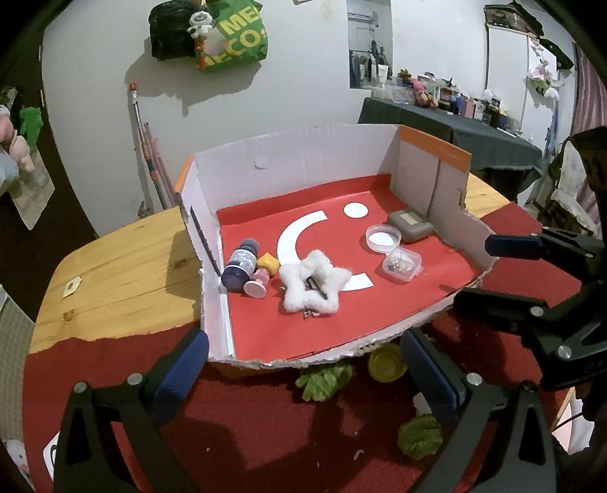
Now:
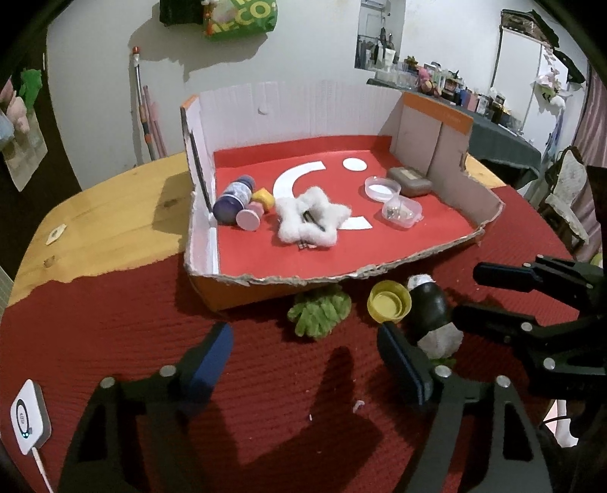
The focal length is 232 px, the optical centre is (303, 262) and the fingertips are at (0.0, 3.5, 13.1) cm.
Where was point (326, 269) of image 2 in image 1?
[329, 338]
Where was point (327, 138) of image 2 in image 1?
[326, 185]
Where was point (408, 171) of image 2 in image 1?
[408, 214]
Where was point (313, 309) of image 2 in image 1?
[317, 379]
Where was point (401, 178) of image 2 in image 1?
[401, 225]
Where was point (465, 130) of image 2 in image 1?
[463, 167]
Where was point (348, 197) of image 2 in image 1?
[349, 251]
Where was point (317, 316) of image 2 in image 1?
[320, 385]
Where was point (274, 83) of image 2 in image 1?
[267, 135]
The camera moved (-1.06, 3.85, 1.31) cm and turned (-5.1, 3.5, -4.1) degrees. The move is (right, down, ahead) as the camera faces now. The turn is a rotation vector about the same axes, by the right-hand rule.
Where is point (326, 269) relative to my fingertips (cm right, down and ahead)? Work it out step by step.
In image 1: (329, 338)
Lens distortion: small
Corrected for the turn = (329, 338) rotated by (5.1, -3.5, 4.1) degrees = (310, 317)
Parallax in y = 317 - 269 = 48 px
Pixels from centre = 317 - 262 = 55 px
Depth = (focal length * move down - pixels from centre * move ahead) / parallax = (232 * 3.85 - 55 * 1.31) / 48 = (893.2 - 72.05) / 48 = 821.15 / 48 = 17.1 cm
Right of the camera = (x - centre x) * depth / focal length = (326 - 303) * 17.1 / 232 = 1.7 cm
Down from the camera = (y - centre y) * depth / focal length = (269 - 262) * 17.1 / 232 = 0.5 cm
From the fingertips = (right, down, depth) - fingertips = (1.7, 0.5, 17.1) - (0.0, 3.5, 13.1) = (1.7, -3.0, 4.0) cm
Between the fingers? no
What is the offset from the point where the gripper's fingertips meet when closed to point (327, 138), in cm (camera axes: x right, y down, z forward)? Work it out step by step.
In image 1: (326, 185)
Lens distortion: too large to triangulate
Depth ≈ 28.1 cm
Right of the camera ≈ 3.2 cm
Down from the camera ≈ -16.7 cm
From the fingertips = (right, down, depth) - fingertips = (3.2, -16.7, 28.1) - (0.0, 3.5, 13.1) = (3.2, -20.2, 15.0) cm
Between the fingers? no
